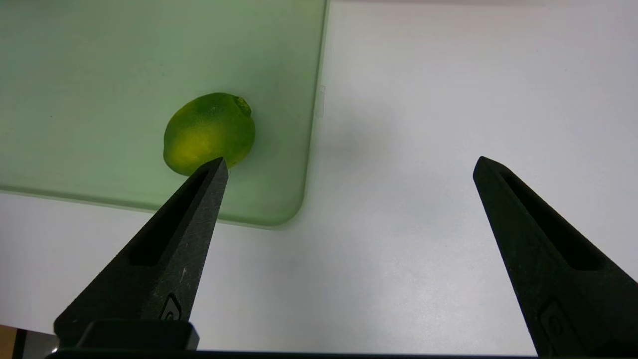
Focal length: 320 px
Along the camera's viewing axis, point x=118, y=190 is 13.1 inches out.
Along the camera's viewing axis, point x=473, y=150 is 11.6 inches out.
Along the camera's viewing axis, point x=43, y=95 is 13.7 inches out.
